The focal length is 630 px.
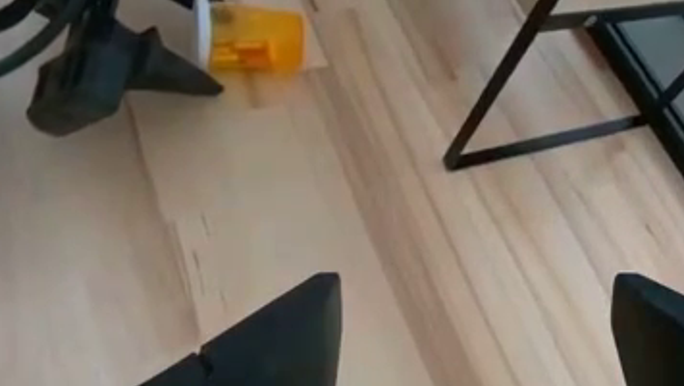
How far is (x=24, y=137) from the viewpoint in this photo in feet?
1.24

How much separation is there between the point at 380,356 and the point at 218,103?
19.0 cm

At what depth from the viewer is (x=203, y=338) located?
341mm

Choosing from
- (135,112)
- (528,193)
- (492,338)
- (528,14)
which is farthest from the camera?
(528,193)

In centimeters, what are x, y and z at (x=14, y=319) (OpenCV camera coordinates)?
(-15.8, 6.2, 32.9)

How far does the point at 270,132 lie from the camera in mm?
414

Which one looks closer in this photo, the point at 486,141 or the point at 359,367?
the point at 359,367

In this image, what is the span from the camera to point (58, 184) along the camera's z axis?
0.37 meters

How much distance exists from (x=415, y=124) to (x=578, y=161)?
133 millimetres

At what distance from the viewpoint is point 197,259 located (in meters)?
0.36

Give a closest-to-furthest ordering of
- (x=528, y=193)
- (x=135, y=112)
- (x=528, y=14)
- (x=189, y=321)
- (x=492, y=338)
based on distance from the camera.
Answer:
(x=528, y=14) < (x=189, y=321) < (x=492, y=338) < (x=135, y=112) < (x=528, y=193)

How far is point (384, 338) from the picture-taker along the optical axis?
0.36 meters

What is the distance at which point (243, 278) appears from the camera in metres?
0.36

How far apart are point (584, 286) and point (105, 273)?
11.62 inches

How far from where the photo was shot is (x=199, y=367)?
7.3 cm

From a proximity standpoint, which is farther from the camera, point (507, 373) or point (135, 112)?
point (135, 112)

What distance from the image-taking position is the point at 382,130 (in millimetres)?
435

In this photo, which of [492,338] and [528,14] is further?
[492,338]

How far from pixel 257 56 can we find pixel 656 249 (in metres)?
0.32

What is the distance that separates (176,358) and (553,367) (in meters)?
0.22

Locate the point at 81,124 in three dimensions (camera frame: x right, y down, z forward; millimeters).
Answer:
(-128, -34, 331)

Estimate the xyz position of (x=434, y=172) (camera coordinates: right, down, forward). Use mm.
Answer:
(65, -14, 426)

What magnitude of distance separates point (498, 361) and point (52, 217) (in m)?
0.26
